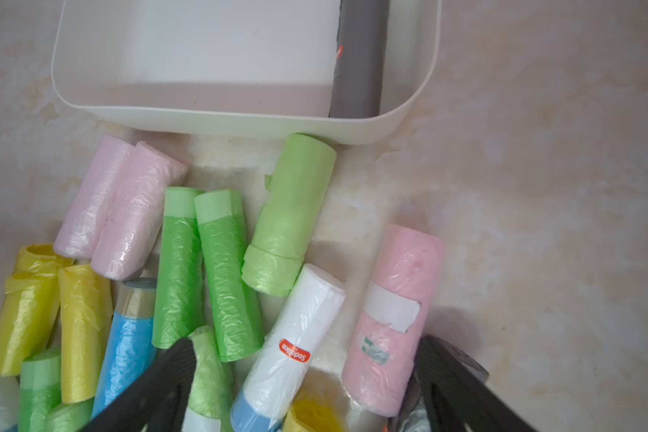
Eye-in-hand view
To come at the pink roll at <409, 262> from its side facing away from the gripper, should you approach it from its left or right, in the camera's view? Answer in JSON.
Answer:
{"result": "right"}
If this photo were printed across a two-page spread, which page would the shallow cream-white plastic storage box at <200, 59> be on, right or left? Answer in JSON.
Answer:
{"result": "left"}
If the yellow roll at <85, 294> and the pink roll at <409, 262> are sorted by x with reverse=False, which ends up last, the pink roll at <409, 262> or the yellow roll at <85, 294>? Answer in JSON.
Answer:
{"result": "the pink roll"}
